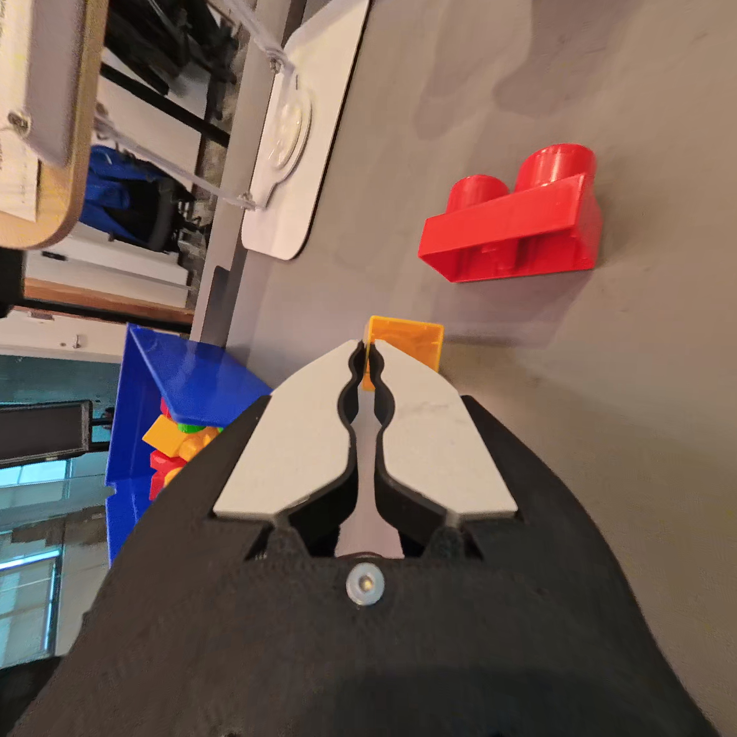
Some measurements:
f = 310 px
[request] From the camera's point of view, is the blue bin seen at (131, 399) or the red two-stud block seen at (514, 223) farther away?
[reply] blue bin
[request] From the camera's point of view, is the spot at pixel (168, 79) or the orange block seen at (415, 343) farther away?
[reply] spot at pixel (168, 79)
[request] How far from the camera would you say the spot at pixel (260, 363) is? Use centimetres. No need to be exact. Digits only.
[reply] 33
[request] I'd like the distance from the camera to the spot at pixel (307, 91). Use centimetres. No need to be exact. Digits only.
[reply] 29
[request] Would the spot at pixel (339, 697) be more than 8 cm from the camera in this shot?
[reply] No.
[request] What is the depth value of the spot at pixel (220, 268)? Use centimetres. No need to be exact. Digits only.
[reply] 46
